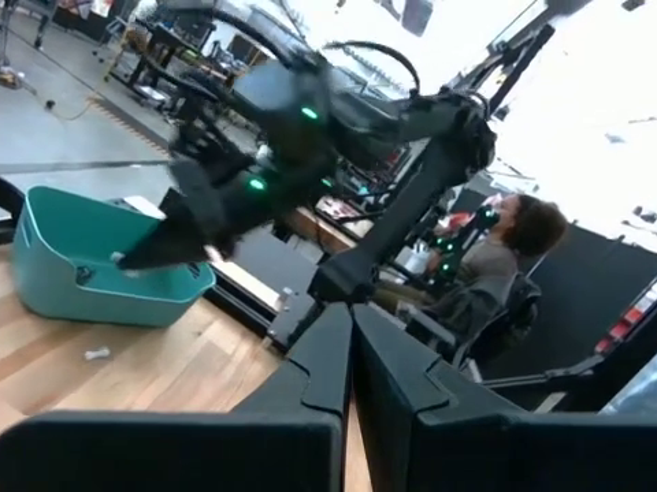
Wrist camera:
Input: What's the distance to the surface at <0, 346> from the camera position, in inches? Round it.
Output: 14 in
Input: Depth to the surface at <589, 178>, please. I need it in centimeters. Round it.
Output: 459 cm
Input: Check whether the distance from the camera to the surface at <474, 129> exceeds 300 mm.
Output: Yes
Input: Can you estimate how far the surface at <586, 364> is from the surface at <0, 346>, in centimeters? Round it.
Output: 70 cm
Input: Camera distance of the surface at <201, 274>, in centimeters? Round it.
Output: 56 cm
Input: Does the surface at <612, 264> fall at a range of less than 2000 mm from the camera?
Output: No
